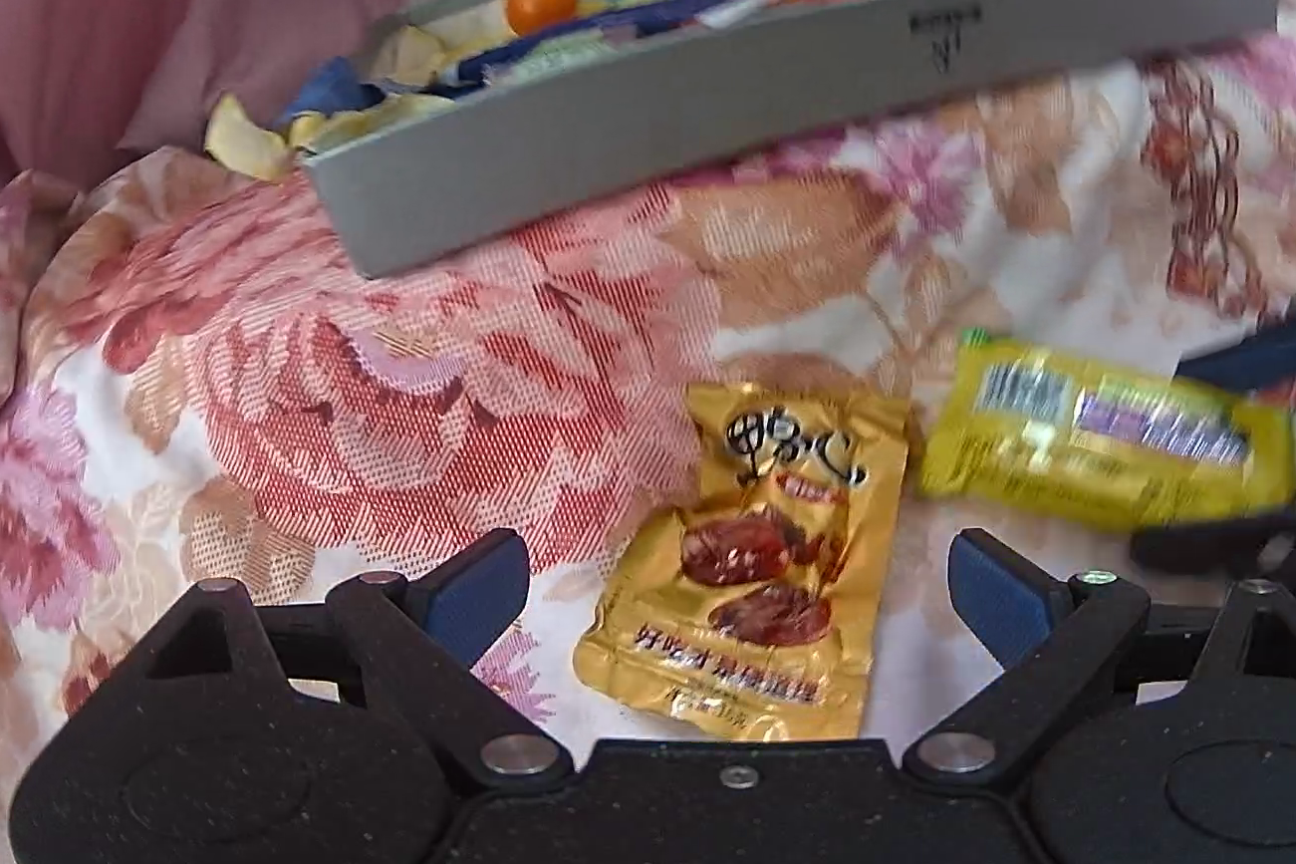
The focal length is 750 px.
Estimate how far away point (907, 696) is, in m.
0.149
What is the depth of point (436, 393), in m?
0.182
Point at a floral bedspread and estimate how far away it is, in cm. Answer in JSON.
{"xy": [174, 390], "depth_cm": 16.6}
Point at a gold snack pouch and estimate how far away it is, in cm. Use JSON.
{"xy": [733, 620], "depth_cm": 15.9}
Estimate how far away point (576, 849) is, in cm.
4.7
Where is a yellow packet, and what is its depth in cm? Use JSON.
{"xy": [1116, 448], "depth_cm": 18.1}
